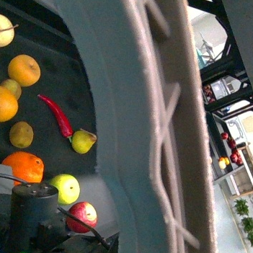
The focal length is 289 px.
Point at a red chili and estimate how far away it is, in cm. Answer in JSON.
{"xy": [57, 116], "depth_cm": 86.5}
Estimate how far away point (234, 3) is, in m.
0.411
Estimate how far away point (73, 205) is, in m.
0.766
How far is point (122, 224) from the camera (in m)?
0.061
